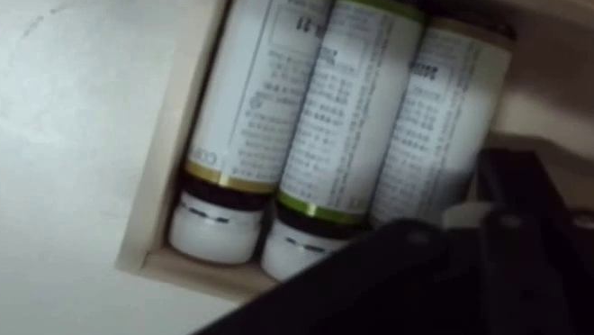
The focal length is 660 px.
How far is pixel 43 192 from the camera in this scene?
0.19m

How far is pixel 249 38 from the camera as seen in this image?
150mm

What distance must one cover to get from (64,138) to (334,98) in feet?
0.25

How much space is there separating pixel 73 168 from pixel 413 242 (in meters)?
0.10

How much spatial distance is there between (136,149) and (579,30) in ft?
0.39

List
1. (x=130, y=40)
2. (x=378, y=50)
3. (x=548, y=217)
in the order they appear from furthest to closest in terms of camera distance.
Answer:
(x=130, y=40) → (x=378, y=50) → (x=548, y=217)

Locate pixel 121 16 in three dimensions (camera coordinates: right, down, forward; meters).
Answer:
(-0.045, -0.040, 0.179)

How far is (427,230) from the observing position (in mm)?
120

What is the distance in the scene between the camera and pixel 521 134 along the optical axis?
0.566 ft

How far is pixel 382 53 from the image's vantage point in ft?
0.50

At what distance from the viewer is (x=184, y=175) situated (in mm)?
163

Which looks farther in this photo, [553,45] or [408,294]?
[553,45]

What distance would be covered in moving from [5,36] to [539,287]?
0.15 m

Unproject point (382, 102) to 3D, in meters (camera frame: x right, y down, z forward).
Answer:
(0.020, -0.015, 0.154)

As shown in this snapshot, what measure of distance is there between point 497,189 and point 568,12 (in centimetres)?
4.4

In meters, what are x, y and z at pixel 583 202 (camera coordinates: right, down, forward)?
(0.079, 0.010, 0.175)

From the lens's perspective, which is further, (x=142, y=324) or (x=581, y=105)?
(x=142, y=324)

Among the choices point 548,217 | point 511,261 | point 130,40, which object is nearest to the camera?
point 511,261

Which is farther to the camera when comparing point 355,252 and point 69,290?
point 69,290

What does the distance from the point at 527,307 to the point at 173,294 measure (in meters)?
0.12

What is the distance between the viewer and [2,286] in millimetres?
191

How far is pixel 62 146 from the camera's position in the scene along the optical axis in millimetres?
184

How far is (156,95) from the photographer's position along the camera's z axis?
181 millimetres
